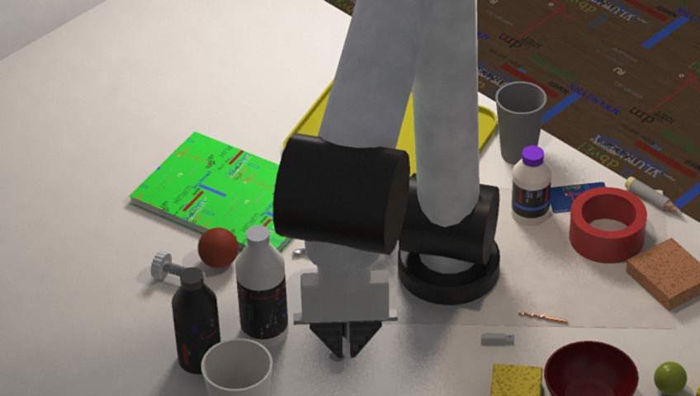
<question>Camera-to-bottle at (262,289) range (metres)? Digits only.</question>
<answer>2.61</answer>
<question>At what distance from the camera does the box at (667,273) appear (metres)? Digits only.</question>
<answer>2.73</answer>
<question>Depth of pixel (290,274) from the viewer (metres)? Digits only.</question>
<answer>2.78</answer>
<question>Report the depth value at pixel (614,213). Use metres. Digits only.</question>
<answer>2.84</answer>
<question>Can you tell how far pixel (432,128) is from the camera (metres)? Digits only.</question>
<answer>2.51</answer>
